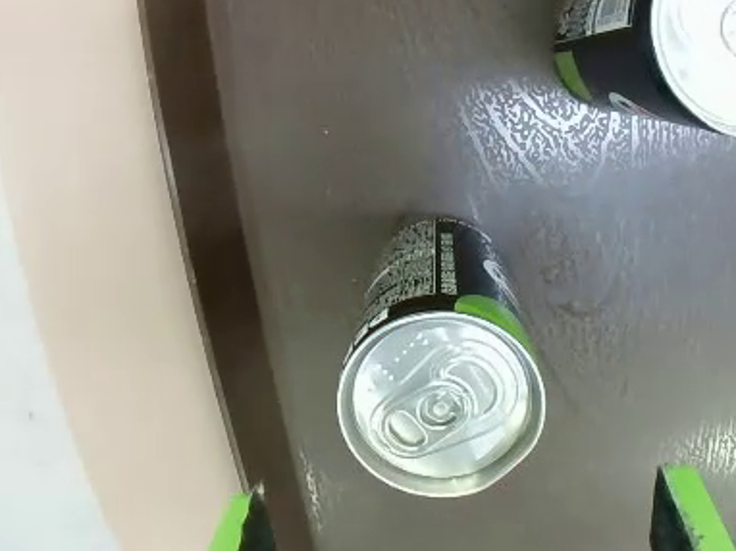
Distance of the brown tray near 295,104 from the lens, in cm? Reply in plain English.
Around 26.7 centimeters.

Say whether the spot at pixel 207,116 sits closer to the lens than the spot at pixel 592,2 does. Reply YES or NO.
NO

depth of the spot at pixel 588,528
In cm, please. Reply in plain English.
It's roughly 32.0 centimeters from the lens.

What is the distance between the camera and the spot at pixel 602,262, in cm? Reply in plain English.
That's 27.9 centimeters.

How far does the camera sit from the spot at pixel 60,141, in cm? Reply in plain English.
The depth is 27.8 centimeters.

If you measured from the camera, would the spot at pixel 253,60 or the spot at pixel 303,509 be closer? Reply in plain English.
The nearer one is the spot at pixel 253,60.

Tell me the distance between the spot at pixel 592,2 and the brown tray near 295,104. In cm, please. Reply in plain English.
Roughly 12.2 centimeters.

